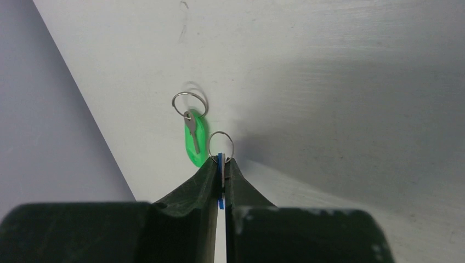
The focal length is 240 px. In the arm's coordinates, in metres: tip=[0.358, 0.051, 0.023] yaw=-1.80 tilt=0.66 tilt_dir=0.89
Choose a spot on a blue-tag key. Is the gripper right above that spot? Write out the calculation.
Blue-tag key: pixel (220, 164)
Where the gripper would land: (235, 150)
Error right in the image ≈ 0.010 m (measured in the arm's xy plane; from this camera angle, the point appears left of the landing spot)
Error up in the image ≈ 0.014 m (measured in the arm's xy plane; from this camera angle, the point appears below the landing spot)
Image right, in the arm's axes = (cos(yaw), sin(yaw)) = (cos(-1.80), sin(-1.80)) = (-0.227, -0.974)
Image up, in the arm's axes = (-sin(yaw), cos(yaw)) = (0.974, -0.227)
Move = error right · image right + error up · image up = 0.010 · (-0.227, -0.974) + 0.014 · (0.974, -0.227) = (0.011, -0.013) m
New position = tip + move = (0.358, 0.051) + (0.011, -0.013) = (0.369, 0.038) m
Length of the move = √(0.011² + (-0.013)²) = 0.017 m
Lined up (within 0.02 m)? 0.017 < 0.02, so yes
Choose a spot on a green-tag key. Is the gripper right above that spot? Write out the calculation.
Green-tag key: pixel (194, 140)
Where the gripper would land: (235, 150)
Error right in the image ≈ -0.030 m
Error up in the image ≈ -0.002 m
Image right, in the arm's axes = (cos(yaw), sin(yaw)) = (cos(-1.80), sin(-1.80)) = (-0.227, -0.974)
Image up, in the arm's axes = (-sin(yaw), cos(yaw)) = (0.974, -0.227)
Move = error right · image right + error up · image up = -0.030 · (-0.227, -0.974) + (-0.002) · (0.974, -0.227) = (0.005, 0.030) m
New position = tip + move = (0.358, 0.051) + (0.005, 0.030) = (0.363, 0.081) m
Length of the move = √(0.005² + 0.030²) = 0.030 m
Lined up (within 0.02 m)? 0.030 ≥ 0.02, so no
